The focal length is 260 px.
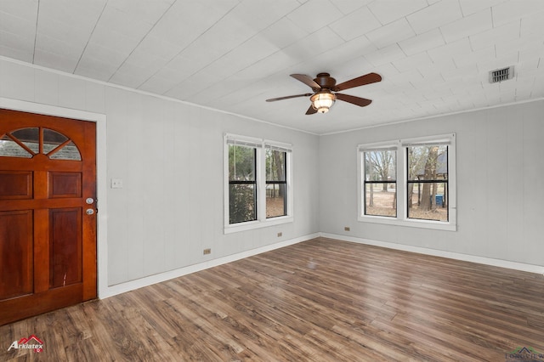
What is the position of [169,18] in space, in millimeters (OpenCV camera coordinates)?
(-764, -1214, 1952)

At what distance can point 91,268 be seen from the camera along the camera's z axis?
3.06 m

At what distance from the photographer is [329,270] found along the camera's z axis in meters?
4.03

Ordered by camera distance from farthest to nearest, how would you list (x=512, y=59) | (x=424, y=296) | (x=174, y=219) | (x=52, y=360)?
(x=174, y=219) → (x=424, y=296) → (x=512, y=59) → (x=52, y=360)

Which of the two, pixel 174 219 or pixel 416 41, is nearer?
pixel 416 41

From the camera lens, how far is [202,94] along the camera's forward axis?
3.63 m

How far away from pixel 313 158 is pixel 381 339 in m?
4.53

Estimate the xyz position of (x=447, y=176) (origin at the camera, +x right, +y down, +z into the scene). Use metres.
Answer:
(3.22, -0.09, 4.80)

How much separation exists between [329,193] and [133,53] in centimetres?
493

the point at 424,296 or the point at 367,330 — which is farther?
the point at 424,296

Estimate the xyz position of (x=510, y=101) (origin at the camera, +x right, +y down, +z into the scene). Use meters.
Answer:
(3.68, -1.23, 4.04)

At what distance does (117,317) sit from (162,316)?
0.45m

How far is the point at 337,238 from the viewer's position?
6.16 m

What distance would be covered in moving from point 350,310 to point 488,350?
113 cm

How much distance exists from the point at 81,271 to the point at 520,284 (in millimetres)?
5524

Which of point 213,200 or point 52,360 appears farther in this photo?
point 213,200

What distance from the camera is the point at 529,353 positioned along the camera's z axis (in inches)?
81.4

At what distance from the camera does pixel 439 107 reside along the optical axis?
432cm

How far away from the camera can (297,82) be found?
3154 millimetres

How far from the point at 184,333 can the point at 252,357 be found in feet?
2.39

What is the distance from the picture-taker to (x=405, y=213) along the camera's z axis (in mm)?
5223

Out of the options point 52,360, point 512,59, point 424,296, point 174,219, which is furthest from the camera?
point 174,219

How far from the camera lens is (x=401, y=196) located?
17.2ft
